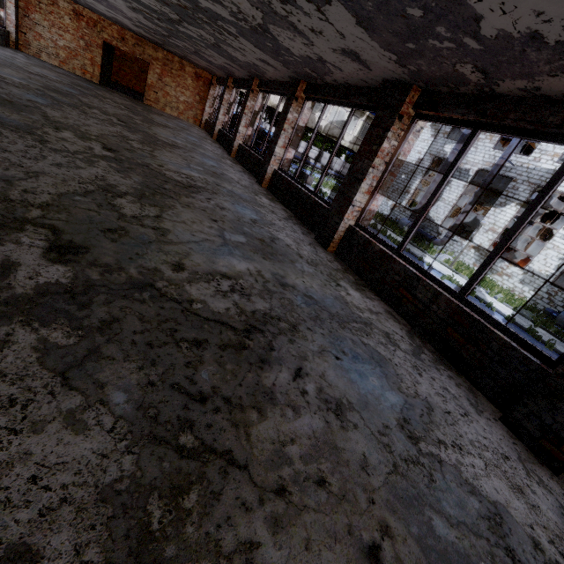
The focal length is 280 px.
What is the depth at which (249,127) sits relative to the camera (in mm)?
12367

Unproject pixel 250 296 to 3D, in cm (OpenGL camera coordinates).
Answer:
(-36, -17, -321)

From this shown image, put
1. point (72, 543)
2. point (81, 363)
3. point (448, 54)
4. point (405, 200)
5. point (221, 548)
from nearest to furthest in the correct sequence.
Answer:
point (72, 543), point (221, 548), point (81, 363), point (448, 54), point (405, 200)

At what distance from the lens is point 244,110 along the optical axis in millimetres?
11938

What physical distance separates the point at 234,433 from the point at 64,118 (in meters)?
8.36

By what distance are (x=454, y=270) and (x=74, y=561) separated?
68.8ft

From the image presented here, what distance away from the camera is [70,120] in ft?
22.0

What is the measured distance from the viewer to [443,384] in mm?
3271

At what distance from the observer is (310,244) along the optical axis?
5.97 m

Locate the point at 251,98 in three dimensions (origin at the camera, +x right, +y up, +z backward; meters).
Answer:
(-1.27, 7.67, -11.77)

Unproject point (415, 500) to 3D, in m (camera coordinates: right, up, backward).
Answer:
(0.88, -1.44, -1.86)

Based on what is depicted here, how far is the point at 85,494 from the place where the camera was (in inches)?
48.7

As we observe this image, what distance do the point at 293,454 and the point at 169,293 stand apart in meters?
1.75

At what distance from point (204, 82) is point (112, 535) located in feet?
75.4

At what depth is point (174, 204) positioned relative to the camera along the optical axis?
4719 millimetres

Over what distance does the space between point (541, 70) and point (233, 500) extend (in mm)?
4572

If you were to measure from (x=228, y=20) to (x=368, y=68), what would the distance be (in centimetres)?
334

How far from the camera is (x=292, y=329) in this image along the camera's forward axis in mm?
2984

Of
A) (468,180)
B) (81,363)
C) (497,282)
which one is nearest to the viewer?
(81,363)

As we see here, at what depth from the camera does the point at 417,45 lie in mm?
3482

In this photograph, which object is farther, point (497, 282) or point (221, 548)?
point (497, 282)

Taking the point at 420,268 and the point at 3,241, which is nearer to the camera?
the point at 3,241

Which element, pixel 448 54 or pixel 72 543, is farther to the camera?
pixel 448 54
